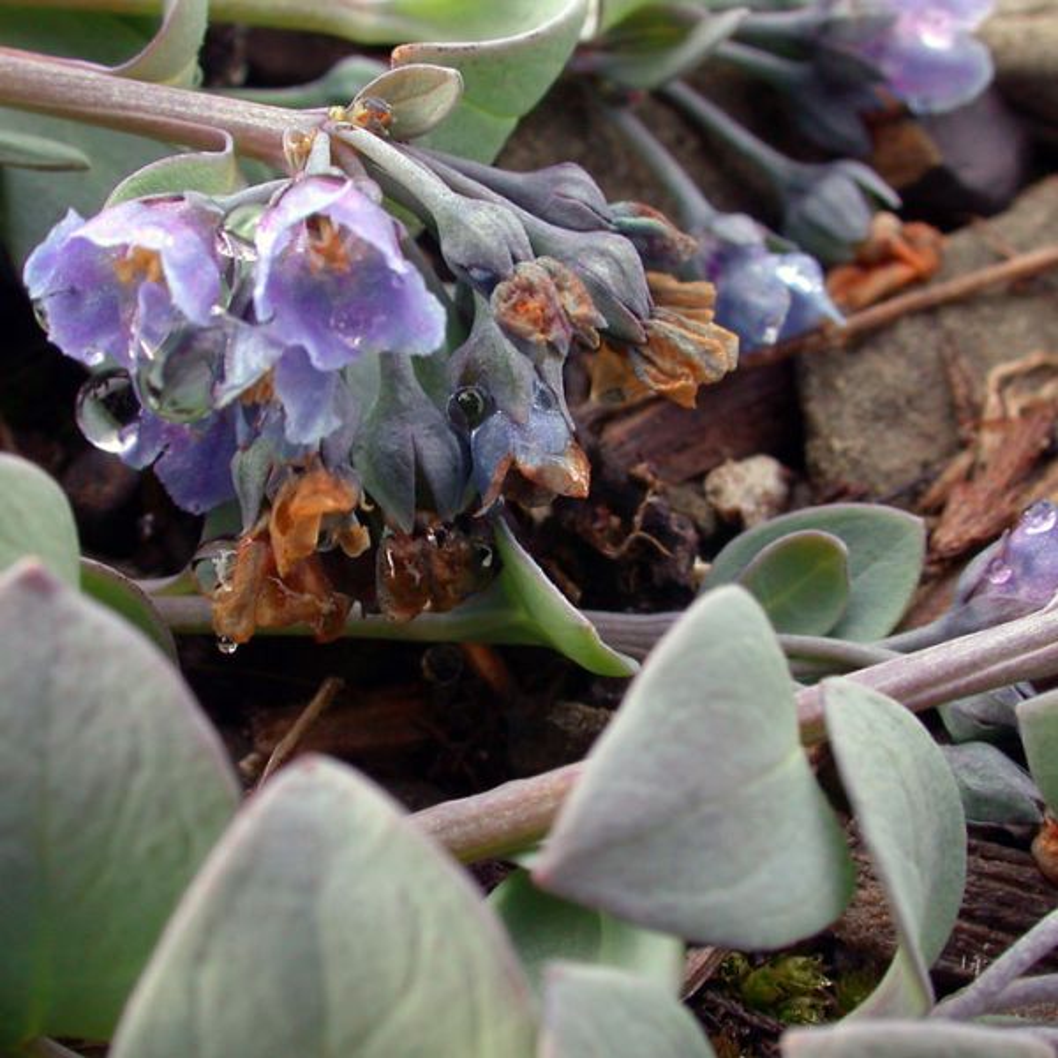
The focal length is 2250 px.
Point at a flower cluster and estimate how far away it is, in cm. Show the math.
Pixel: (358, 367)
Opposite edges: (83, 388), (734, 341)
Size in pixels = √((734 - 83)² + (388 - 341)²) = 653 px
Physical size ≈ 3.2 cm
Distance from the camera = focal length · physical size / size in pixels = 2250 · 3.2 / 653 = 11.0 cm
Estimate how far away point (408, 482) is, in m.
0.112
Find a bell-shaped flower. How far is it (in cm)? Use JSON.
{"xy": [126, 275], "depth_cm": 10.9}
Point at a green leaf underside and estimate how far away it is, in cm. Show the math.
Pixel: (704, 796)
Opposite edges: (700, 940), (711, 595)
Size in pixels = √((711 - 700)² + (940 - 595)²) = 345 px
Physical size ≈ 1.4 cm
Distance from the camera = focal length · physical size / size in pixels = 2250 · 1.4 / 345 = 9.1 cm
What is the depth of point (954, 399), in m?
0.152
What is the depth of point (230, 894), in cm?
8.1
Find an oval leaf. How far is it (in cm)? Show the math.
Pixel: (330, 938)
Opposite edges: (161, 942), (506, 946)
Size in pixels = √((506 - 161)² + (946 - 942)²) = 345 px
Physical size ≈ 1.3 cm
Distance from the camera = focal length · physical size / size in pixels = 2250 · 1.3 / 345 = 8.5 cm
